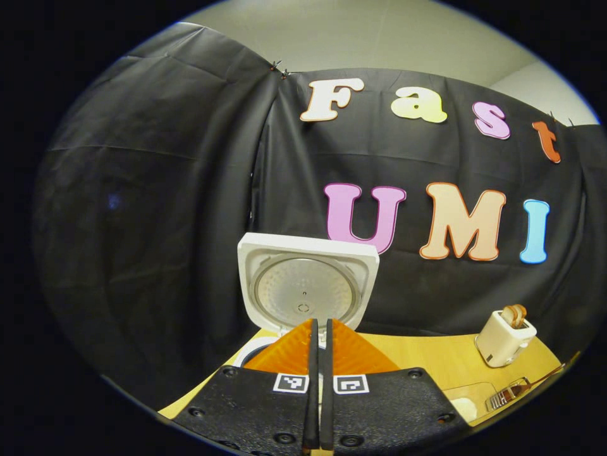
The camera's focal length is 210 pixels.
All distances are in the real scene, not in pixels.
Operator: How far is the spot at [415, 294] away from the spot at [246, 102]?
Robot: I'd say 107.0 centimeters.
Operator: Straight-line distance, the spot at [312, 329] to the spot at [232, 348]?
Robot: Straight line: 86.8 centimeters.
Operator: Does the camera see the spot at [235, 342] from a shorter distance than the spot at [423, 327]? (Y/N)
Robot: N
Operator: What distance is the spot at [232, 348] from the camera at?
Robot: 72.5 centimeters or so.
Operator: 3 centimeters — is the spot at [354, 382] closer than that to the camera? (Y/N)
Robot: N
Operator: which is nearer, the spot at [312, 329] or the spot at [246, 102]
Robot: The spot at [312, 329] sits closer.
